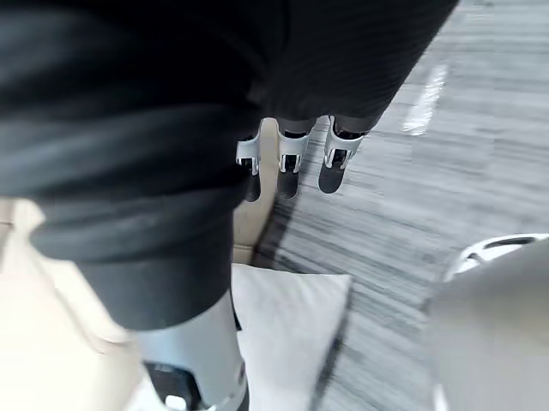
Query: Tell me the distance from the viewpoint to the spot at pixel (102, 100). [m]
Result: Close to 0.042 metres.
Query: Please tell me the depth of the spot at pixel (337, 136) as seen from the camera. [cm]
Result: About 13.4 centimetres from the camera.
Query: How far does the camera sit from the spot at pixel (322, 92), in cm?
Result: Looks like 8.0 centimetres.
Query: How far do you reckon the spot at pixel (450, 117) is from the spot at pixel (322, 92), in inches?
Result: Around 21.9 inches, point to point.
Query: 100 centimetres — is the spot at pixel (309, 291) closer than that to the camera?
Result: yep
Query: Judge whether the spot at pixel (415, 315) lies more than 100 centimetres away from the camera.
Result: nope
